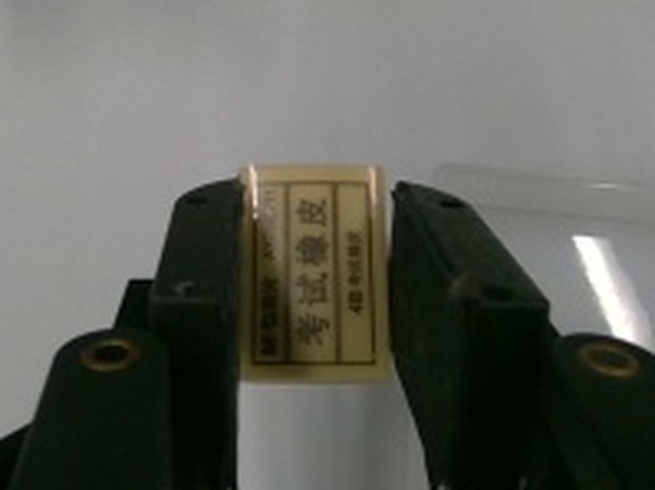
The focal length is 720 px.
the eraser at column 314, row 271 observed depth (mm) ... 89
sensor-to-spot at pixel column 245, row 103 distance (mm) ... 187
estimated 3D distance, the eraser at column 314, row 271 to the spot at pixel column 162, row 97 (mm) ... 114
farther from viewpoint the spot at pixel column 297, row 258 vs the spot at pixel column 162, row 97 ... spot at pixel column 162, row 97
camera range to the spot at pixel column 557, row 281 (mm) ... 180
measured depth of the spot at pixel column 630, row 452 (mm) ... 59
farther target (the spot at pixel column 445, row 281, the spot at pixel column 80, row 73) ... spot at pixel column 80, row 73
